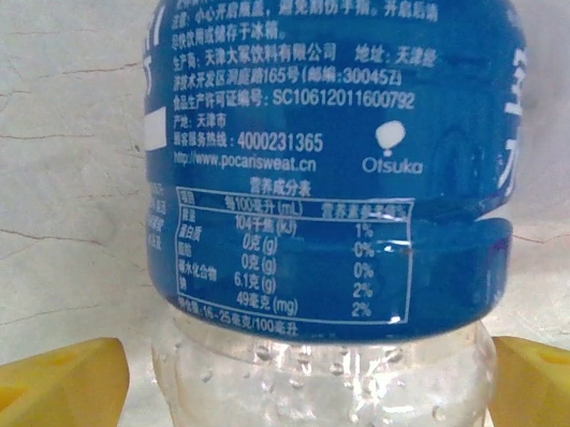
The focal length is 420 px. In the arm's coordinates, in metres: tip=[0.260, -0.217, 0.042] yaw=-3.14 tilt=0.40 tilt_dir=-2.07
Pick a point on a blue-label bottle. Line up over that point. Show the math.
Blue-label bottle: at (329, 147)
Spot straight below the gripper: (304, 361)
Offset right in the image ~ -0.006 m, after correcting for the viewing angle (in raw pixels, the point is right of the landing spot)
Offset up in the image ~ 0.046 m
Image right, in the arm's axes = (cos(yaw), sin(yaw)) = (cos(-3.14), sin(-3.14)) = (-1.000, -0.002)
Image up, in the arm's axes = (-sin(yaw), cos(yaw)) = (0.002, -1.000)
Move = offset right * image right + offset up * image up = -0.006 * (-1.000, -0.002) + 0.046 * (0.002, -1.000) = (0.006, -0.046) m
Target = tip + move = (0.260, -0.217) + (0.006, -0.046) = (0.266, -0.263) m
Distance to move = sqrt(0.006**2 + (-0.046)**2) = 0.046 m
Lined up before moving (within 0.02 m)? 0.046 >= 0.02, so no
